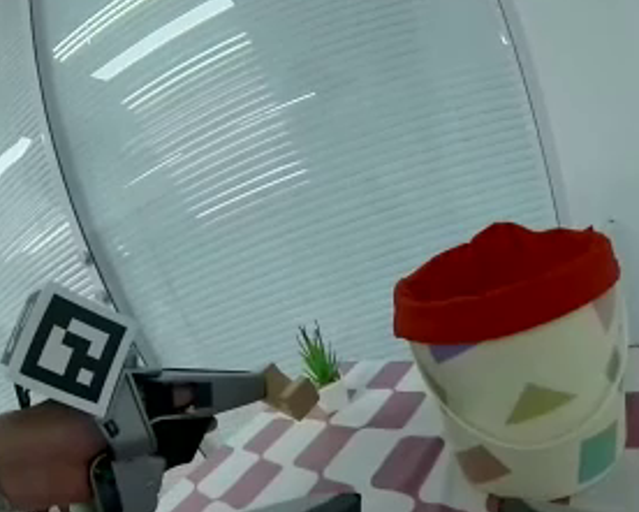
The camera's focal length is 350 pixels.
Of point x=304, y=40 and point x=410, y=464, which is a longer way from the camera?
point x=304, y=40
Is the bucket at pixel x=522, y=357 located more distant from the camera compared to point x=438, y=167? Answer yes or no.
No
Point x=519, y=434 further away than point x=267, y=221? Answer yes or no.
No
